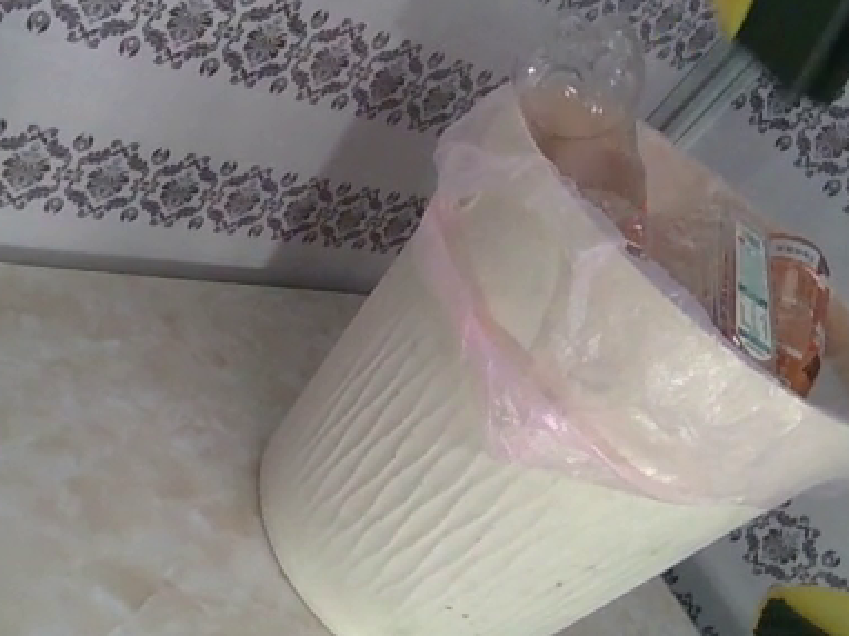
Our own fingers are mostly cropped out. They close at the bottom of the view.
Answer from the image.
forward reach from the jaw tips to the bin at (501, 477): 28 cm
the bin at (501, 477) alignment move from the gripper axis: 9 cm right, 19 cm down
